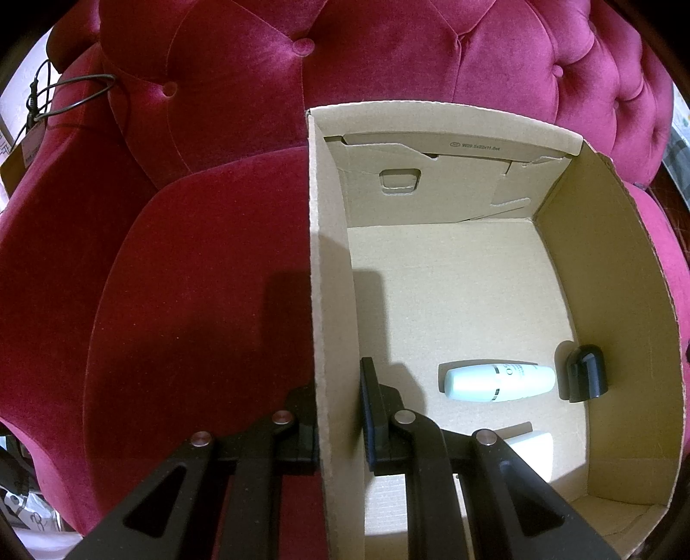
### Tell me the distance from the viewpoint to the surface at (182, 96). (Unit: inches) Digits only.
8.7

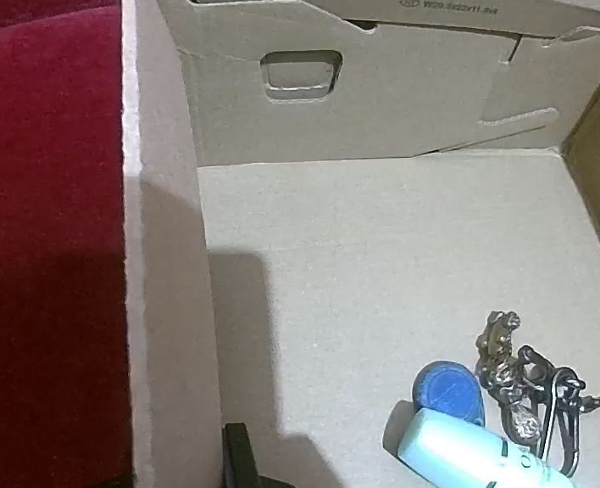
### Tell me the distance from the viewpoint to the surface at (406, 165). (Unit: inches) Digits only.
9.5

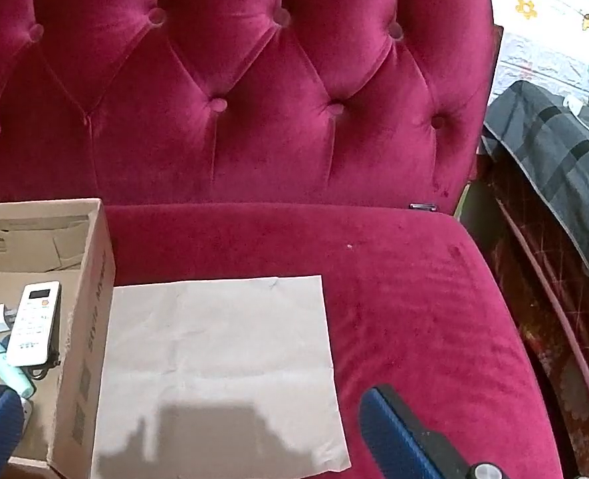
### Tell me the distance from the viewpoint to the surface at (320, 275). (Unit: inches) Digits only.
20.4

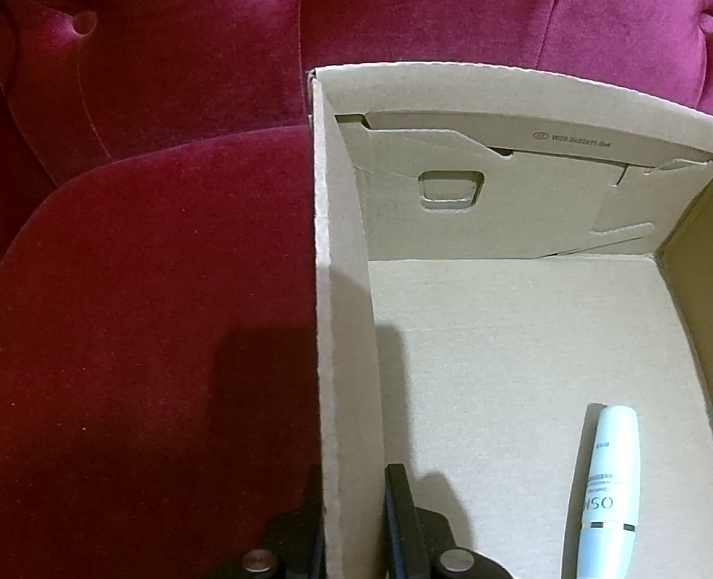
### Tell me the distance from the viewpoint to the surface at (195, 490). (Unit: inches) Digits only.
6.6

